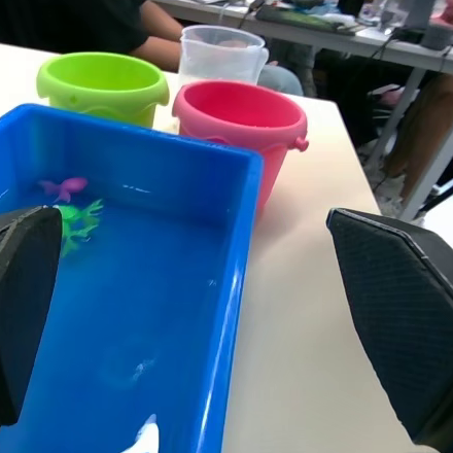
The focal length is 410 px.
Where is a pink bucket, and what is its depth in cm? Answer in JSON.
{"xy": [262, 118], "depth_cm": 39.3}
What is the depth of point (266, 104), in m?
0.39
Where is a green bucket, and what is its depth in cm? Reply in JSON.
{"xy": [104, 79], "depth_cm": 41.2}
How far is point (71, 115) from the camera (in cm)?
31.1
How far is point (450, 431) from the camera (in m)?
0.06
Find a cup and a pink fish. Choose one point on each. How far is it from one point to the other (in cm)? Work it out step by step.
Cup: pixel (216, 51), depth: about 45.4 cm
Pink fish: pixel (72, 185), depth: about 33.3 cm
Offset across the image: about 21.4 cm
Depth offset = 45.4 - 33.3 = 12.1 cm
Distance = sqrt(offset across the image^2 + depth offset^2) = sqrt(21.4^2 + 12.1^2) = 24.6 cm
